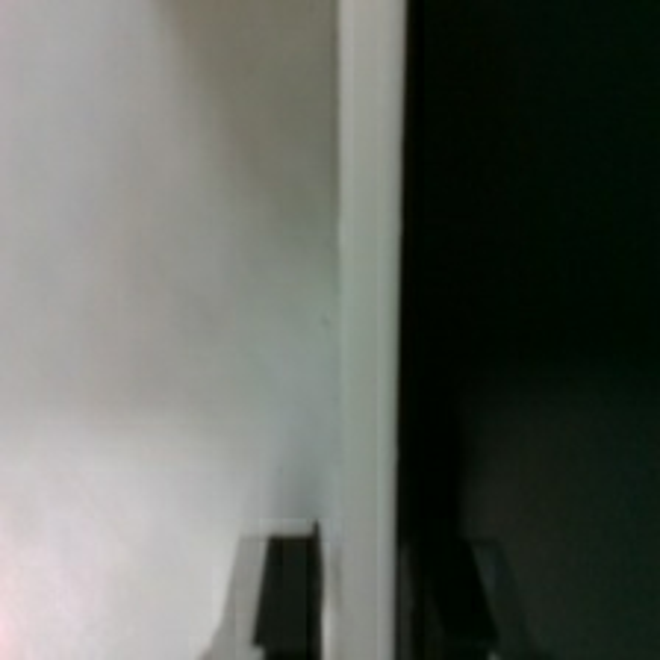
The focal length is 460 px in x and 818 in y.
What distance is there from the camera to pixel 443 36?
0.075 metres

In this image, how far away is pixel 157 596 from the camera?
92 millimetres

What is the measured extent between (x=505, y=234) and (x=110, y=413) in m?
0.072

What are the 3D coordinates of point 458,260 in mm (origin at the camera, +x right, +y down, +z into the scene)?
(20, -6, 75)

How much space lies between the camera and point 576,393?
0.086m

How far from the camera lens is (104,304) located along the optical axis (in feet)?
0.267

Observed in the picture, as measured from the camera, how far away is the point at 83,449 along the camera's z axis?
0.087 m

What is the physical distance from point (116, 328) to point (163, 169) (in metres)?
0.018

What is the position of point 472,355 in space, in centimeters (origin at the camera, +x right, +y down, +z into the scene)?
(2.3, 0.3, 7.8)

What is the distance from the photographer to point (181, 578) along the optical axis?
3.60 inches

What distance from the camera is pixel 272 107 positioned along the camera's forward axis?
0.076 meters

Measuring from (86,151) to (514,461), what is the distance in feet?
0.256

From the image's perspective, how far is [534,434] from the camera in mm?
82

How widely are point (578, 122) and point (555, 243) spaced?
12mm

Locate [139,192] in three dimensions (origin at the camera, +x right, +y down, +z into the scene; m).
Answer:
(-0.033, -0.012, 0.078)

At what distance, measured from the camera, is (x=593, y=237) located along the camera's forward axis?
8.1 cm

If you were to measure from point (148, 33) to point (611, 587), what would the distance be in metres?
0.103

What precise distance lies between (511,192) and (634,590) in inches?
2.14
